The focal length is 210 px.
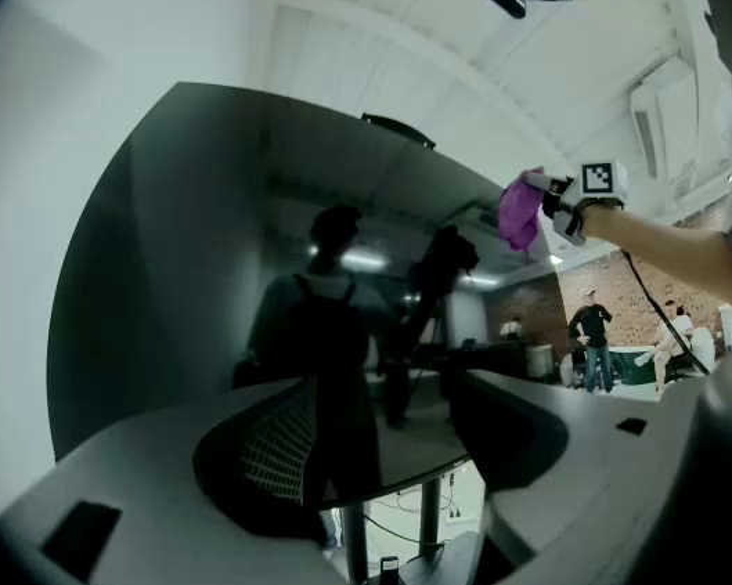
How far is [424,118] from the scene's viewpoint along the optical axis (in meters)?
1.30

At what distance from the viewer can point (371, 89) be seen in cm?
111.5

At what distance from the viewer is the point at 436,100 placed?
44.70 inches

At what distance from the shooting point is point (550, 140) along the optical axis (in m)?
1.15

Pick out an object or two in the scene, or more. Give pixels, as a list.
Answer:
- screen (222, 266)

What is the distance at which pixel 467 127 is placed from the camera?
4.194 feet

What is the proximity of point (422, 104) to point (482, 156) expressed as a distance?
75.0 cm

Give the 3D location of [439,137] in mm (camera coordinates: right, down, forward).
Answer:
(610, -1326, 1440)

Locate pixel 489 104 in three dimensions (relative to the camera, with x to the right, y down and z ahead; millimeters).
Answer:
(887, -1384, 1028)

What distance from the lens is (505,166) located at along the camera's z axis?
5.066 feet

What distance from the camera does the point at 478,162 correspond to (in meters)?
1.58

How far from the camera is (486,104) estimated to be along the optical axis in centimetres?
103.6
